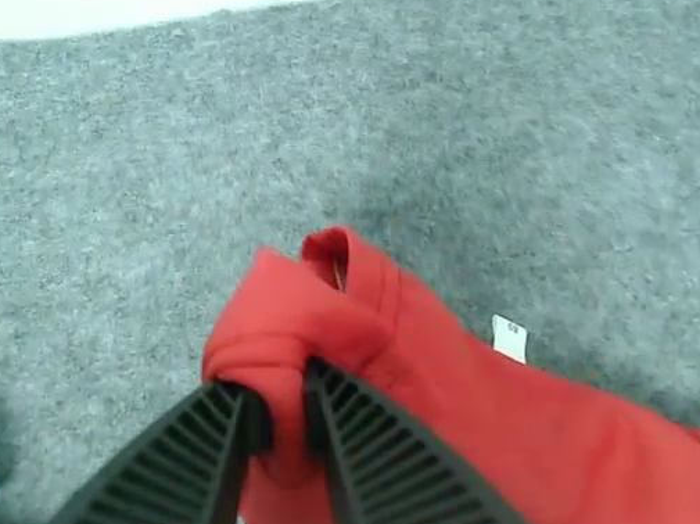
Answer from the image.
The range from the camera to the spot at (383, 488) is 9 centimeters.
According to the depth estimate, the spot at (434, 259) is 25 centimeters from the camera.
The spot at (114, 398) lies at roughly 24 centimeters from the camera.
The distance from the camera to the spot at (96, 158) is 27 centimeters.
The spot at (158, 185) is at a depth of 26 centimeters.
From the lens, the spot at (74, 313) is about 25 centimeters away.
